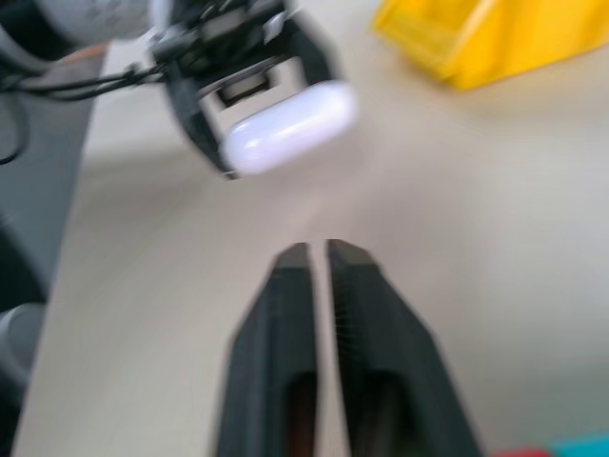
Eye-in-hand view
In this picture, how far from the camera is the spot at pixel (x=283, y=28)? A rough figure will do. 19 cm.
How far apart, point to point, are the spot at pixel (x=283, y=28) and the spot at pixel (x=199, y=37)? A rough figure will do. 4 cm.
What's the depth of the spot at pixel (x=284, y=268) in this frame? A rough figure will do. 8 cm.
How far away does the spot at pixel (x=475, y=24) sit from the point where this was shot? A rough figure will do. 25 cm.
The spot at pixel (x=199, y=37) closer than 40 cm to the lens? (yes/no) Yes.
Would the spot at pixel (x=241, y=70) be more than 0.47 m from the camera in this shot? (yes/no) No.
